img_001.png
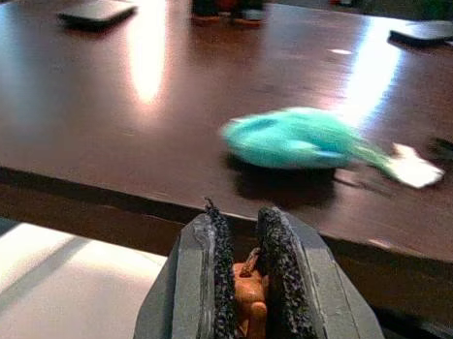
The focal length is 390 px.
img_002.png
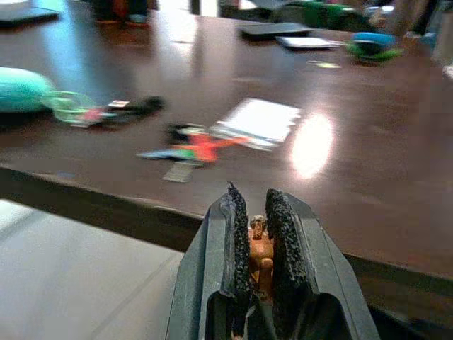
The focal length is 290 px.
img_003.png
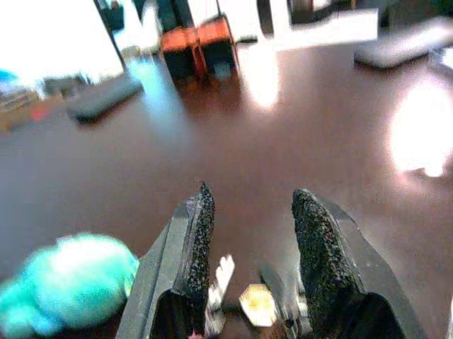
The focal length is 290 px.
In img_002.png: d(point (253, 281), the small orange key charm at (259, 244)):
1.1 centimetres.
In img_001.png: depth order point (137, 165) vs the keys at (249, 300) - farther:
Point (137, 165).
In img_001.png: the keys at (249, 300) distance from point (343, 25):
78.4 centimetres.
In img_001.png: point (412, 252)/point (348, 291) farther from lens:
Point (412, 252).
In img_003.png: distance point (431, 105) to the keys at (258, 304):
26.9 centimetres.
